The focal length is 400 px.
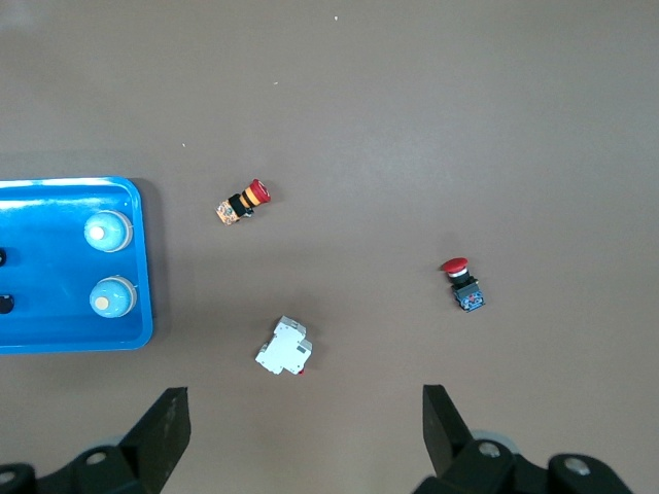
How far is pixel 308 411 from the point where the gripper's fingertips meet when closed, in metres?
0.54

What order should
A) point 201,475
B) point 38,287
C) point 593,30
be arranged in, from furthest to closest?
point 201,475
point 38,287
point 593,30

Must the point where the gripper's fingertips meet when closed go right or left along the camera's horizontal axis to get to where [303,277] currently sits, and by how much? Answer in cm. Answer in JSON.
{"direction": "left", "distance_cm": 3.4}

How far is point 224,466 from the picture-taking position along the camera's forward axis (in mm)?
669

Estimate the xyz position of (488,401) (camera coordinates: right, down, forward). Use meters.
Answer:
(0.258, 0.253, 0.653)

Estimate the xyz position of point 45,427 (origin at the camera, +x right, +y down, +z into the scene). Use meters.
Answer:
(-0.478, 0.300, 0.660)

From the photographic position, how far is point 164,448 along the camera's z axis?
0.13 metres

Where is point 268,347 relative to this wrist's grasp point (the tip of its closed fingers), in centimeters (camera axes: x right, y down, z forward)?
(-8.6, 9.0, 44.2)

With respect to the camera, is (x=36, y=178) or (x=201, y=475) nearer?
(x=36, y=178)

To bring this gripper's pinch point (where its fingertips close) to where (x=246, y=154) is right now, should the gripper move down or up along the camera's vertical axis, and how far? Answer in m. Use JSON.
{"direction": "up", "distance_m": 0.202}

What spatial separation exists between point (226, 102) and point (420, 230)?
35.2 centimetres

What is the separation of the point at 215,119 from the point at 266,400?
45.3cm

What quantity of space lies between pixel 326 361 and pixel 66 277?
0.44 metres

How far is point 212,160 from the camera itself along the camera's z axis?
60.4cm

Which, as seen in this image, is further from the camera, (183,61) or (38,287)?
(38,287)

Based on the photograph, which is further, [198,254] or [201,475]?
[201,475]

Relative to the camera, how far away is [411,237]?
0.62 metres

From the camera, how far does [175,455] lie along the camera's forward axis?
0.14 meters

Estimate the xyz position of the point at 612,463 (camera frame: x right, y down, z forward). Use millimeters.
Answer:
(472, 362, 665)

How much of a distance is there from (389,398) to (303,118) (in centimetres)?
46.6

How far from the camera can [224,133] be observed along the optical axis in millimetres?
599

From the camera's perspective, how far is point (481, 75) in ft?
1.93

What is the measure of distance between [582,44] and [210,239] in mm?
628

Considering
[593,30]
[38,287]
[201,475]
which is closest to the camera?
[593,30]

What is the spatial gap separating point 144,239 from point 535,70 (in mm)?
633

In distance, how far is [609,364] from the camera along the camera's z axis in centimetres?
64.4

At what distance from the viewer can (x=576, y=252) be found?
0.62 m
